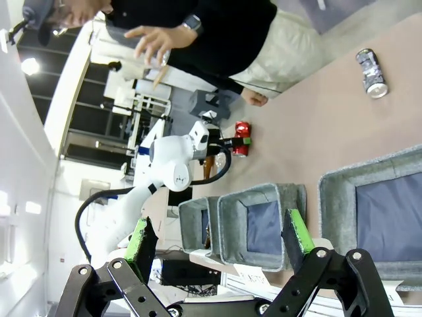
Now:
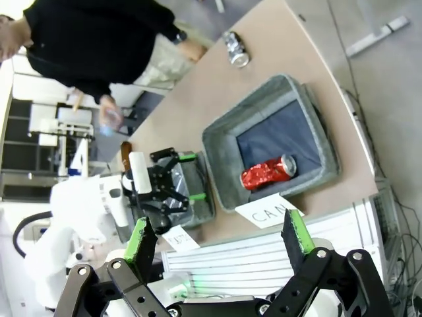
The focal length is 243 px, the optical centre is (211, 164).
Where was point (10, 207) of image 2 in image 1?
[71, 166]
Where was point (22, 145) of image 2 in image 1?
[94, 108]
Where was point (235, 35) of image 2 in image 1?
[373, 54]
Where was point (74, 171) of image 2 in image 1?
[145, 150]
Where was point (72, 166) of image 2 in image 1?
[143, 143]
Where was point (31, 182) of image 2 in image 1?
[98, 146]
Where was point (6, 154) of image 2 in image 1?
[76, 115]
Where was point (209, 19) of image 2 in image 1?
[308, 14]
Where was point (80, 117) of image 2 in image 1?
[159, 92]
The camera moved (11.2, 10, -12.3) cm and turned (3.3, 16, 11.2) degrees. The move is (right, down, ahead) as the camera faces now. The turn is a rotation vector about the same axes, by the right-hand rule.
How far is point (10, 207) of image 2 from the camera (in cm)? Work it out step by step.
Match in image 1: (71, 166)
Lens distortion: too large to triangulate
Depth by eye ≈ 422.7 cm
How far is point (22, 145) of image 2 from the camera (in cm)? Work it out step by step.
Match in image 1: (94, 108)
Lens distortion: too large to triangulate
Depth by eye ≈ 483.5 cm
